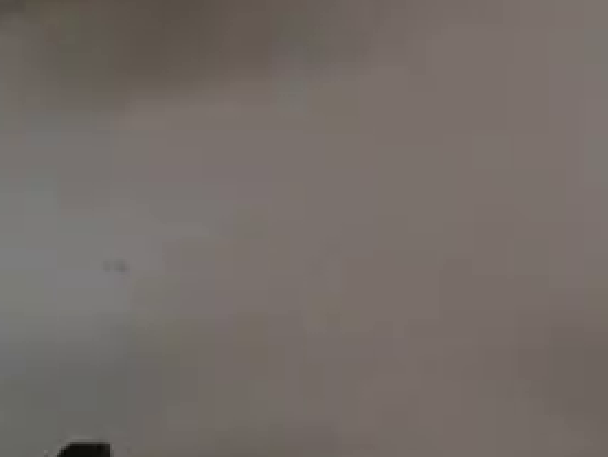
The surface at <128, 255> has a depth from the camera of 39.9 centimetres.
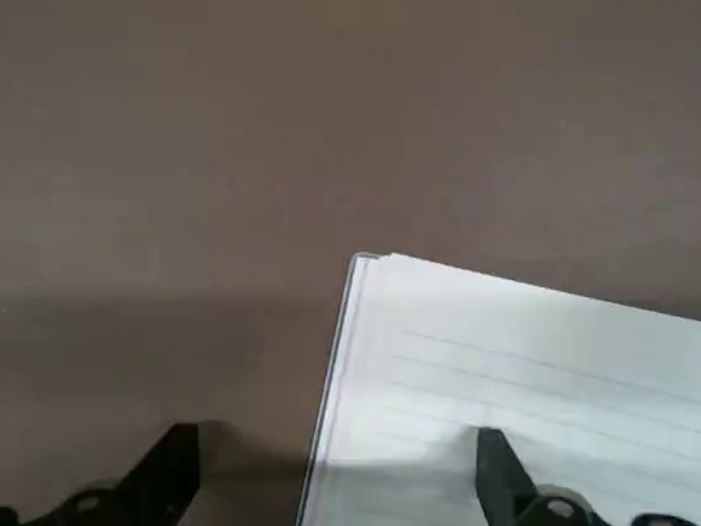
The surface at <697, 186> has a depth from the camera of 14.2 centimetres.
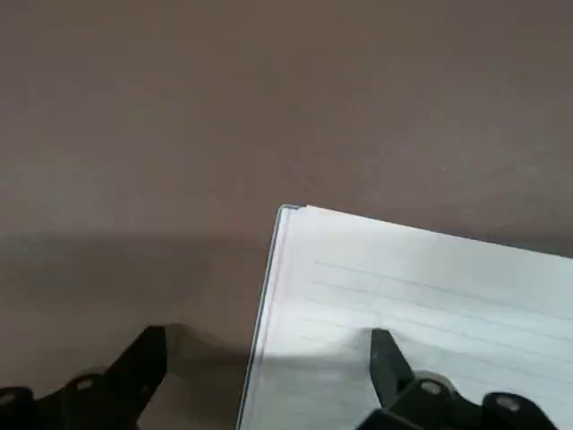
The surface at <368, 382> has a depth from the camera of 14.4 centimetres.
